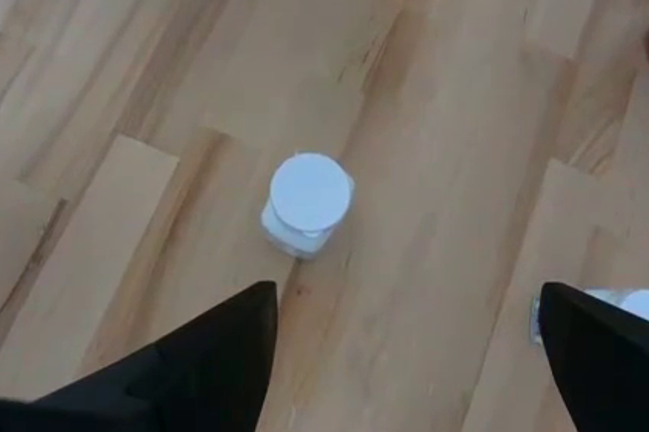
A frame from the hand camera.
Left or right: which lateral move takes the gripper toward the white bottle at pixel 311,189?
Left.
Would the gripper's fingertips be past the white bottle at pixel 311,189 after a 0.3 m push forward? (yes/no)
Yes.
